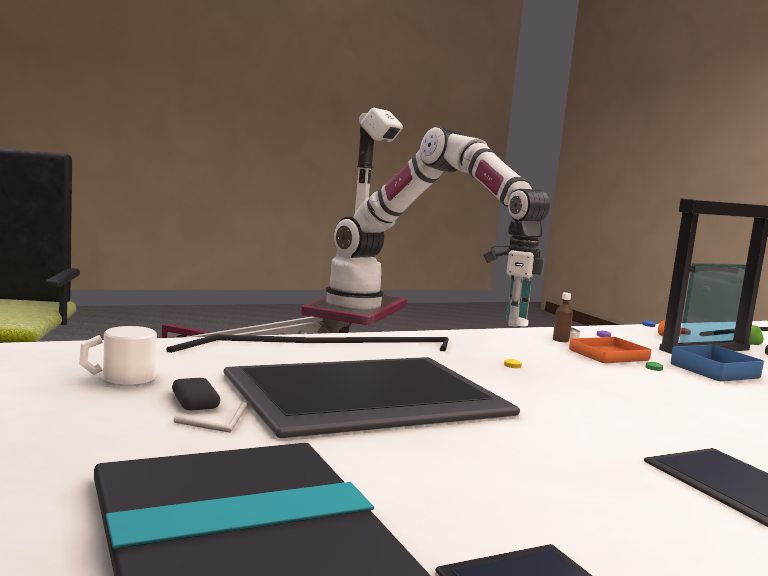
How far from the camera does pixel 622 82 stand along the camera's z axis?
5625 mm

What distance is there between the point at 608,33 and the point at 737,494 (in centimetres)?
542.7

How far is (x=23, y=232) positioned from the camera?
273.9 cm

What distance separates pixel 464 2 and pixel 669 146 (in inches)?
97.74

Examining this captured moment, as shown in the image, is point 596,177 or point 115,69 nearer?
point 115,69

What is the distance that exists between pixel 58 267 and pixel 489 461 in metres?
2.226

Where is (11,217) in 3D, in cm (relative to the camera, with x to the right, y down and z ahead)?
(-140.1, -26.5, 272.3)

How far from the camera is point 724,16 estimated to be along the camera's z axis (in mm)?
4810

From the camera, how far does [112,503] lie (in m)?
0.813

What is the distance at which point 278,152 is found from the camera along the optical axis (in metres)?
6.100

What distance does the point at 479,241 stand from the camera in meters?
7.167

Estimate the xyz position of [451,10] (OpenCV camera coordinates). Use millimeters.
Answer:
(611, -2513, 6556)

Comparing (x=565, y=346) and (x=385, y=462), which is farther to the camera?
(x=565, y=346)

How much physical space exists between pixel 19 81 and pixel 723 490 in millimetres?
5453

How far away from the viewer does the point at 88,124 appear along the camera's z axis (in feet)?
17.778

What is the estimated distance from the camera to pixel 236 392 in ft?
4.269

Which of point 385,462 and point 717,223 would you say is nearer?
point 385,462

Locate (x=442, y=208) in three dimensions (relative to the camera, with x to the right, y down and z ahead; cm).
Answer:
(55.8, -75.9, 690.8)

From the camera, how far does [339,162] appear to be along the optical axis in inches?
250.32

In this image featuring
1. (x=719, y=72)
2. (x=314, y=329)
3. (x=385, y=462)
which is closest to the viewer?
(x=385, y=462)

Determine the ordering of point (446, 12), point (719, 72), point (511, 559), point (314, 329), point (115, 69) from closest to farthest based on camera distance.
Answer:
point (511, 559) < point (314, 329) < point (719, 72) < point (115, 69) < point (446, 12)

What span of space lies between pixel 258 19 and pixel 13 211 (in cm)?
364.1

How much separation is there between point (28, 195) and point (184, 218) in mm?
3163
